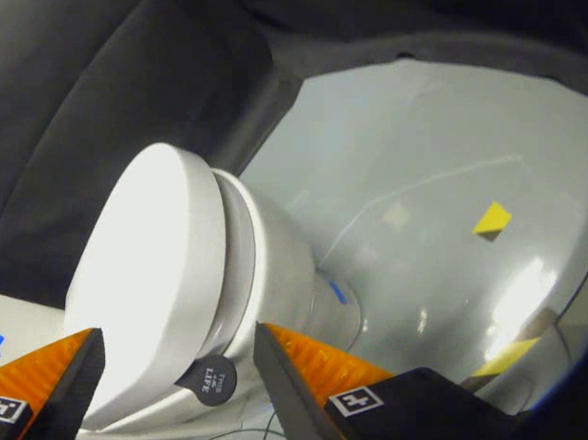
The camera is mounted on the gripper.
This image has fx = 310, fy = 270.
Seen from the camera, the glossy grey floor @ (420,161) lies at a depth of 57 cm.
The camera's distance to the spot at (85,231) comes out to 76 cm.
In this photo, of the spot at (12,305) and the spot at (162,20), the more distant one is the spot at (162,20).
The camera sees the spot at (344,151) at a depth of 70 cm.
When the spot at (33,125) and the spot at (212,94) are compared by camera distance, the farther is the spot at (212,94).
